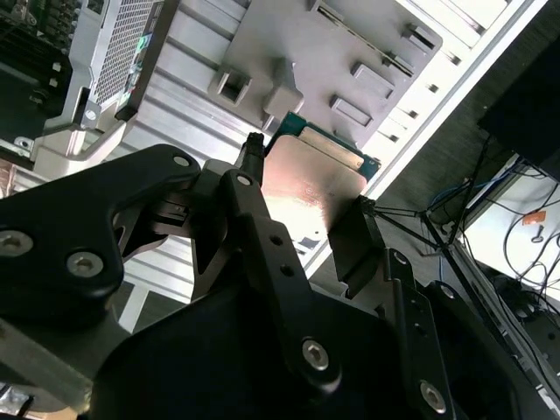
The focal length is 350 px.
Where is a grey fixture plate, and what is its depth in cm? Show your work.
Pixel: (276, 30)
Opposite edges: (241, 21), (398, 99)
Apparent span = √((398 - 241)² + (99 - 21)²) = 175 px
True span ≈ 21.6 cm
Distance = focal length · true span / apparent span = 350 · 21.6 / 175 = 43.2 cm
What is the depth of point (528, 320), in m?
1.84
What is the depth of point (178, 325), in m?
0.06
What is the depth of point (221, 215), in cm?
10.4
